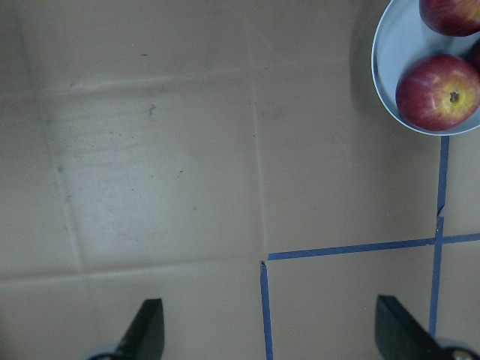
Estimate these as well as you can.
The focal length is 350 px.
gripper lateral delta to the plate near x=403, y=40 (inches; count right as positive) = +6.7
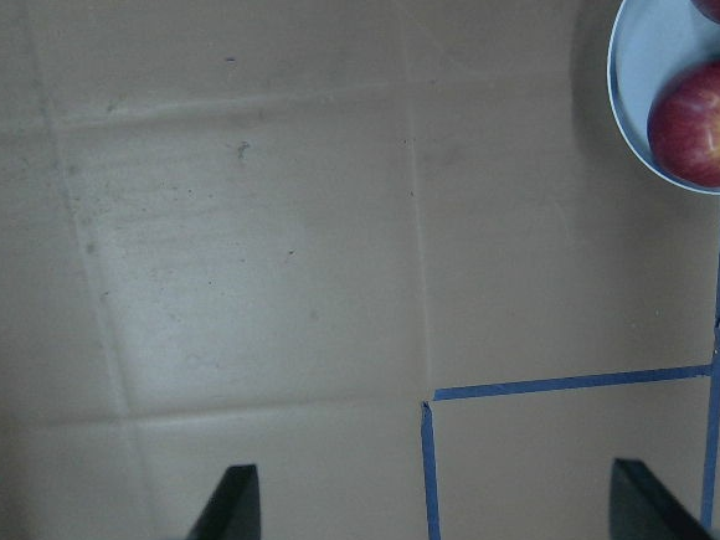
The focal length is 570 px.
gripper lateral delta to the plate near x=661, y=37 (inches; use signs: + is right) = +6.8
